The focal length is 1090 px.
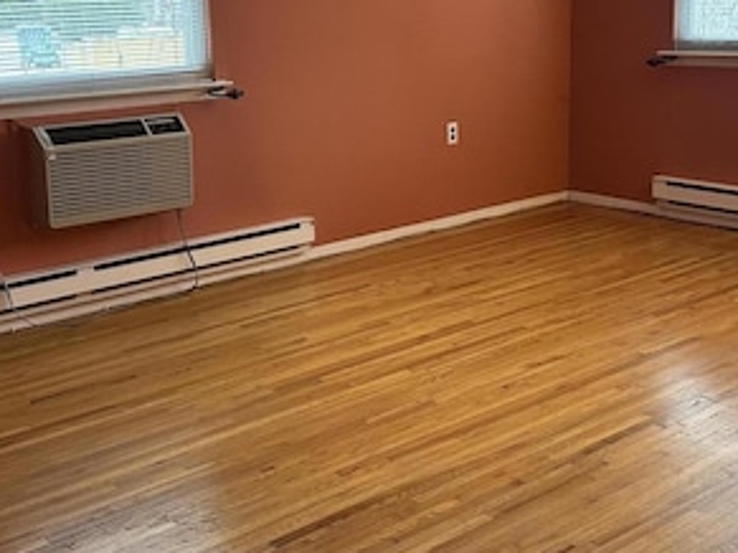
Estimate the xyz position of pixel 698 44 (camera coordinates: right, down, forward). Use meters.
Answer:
(1.71, -1.20, 5.57)

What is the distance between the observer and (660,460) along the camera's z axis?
303 cm

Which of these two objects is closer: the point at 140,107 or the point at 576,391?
the point at 576,391

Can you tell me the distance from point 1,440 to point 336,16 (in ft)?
8.66

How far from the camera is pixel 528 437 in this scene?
10.5ft

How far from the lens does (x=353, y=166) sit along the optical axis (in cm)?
534

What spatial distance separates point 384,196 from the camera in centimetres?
552

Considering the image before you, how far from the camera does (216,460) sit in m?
3.11

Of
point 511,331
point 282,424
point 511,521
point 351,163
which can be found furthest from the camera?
point 351,163

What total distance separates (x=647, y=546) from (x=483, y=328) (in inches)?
65.6

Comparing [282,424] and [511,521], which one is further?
[282,424]

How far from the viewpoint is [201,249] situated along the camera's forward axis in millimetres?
4781

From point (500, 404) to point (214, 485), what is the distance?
0.97 meters

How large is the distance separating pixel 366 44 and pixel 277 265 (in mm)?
1156

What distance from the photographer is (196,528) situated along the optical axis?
2738 mm

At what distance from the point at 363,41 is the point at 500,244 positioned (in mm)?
1215

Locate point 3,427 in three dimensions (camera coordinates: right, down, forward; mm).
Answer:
(-1119, 459, 3397)

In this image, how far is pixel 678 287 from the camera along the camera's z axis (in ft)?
15.2

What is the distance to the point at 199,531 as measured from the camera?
273 cm

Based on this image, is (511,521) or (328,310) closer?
(511,521)

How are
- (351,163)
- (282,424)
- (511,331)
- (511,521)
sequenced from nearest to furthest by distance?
(511,521) < (282,424) < (511,331) < (351,163)

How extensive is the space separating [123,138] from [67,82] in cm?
31

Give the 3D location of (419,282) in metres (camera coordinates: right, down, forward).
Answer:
(0.22, 0.02, 4.84)
